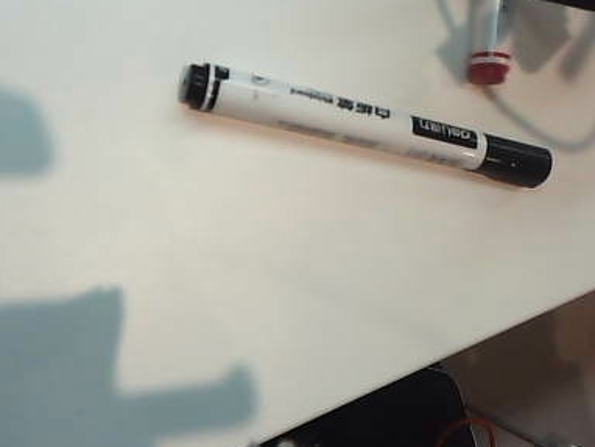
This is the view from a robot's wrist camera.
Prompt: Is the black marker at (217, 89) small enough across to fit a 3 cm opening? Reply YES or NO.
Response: YES

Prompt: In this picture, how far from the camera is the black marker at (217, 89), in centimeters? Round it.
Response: Approx. 23 cm

